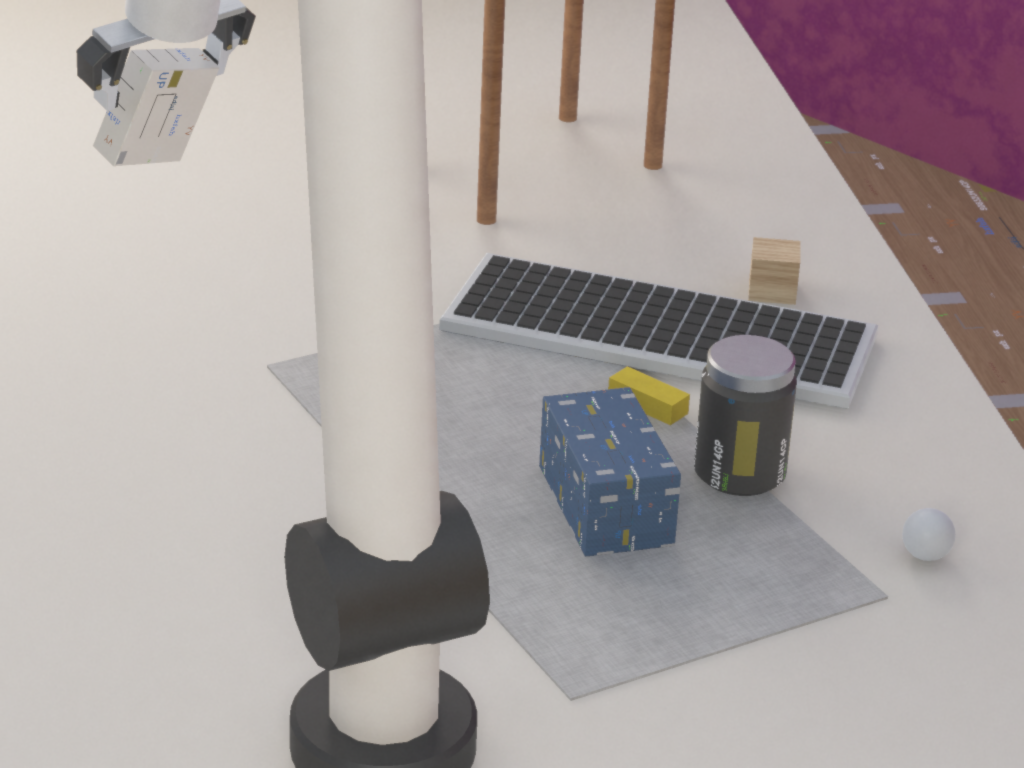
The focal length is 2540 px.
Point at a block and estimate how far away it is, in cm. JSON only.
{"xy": [653, 395], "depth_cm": 207.0}
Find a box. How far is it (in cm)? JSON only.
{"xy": [156, 106], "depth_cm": 186.3}
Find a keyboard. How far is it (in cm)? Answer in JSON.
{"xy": [650, 324], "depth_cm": 217.5}
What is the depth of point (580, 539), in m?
1.908
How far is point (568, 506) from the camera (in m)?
1.932
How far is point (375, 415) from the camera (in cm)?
154.3
